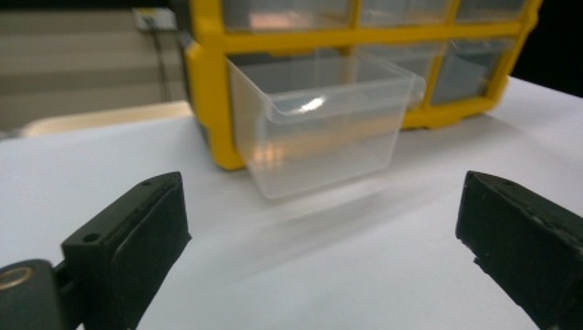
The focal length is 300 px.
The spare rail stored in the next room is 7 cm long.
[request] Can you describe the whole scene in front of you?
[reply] A yellow-framed storage organizer with clear plastic drawers stands on a white surface, and one of its lower drawers is pulled out. Two dark gripper fingers reach in from the left and right edges, and the background is blurry.
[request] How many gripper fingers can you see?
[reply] Two fingers
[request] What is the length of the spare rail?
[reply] The spare rail is 7 cm long.
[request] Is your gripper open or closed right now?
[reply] My gripper is open, with a wide gap between its two fingers.
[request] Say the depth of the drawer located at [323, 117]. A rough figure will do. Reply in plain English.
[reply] Measured from the camera, the drawer located at [323, 117] is 20 centimetres away.
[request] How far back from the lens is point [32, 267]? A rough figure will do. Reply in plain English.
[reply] Measured from the camera, point [32, 267] is 6 centimetres away.
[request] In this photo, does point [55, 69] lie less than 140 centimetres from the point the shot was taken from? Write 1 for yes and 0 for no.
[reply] 1
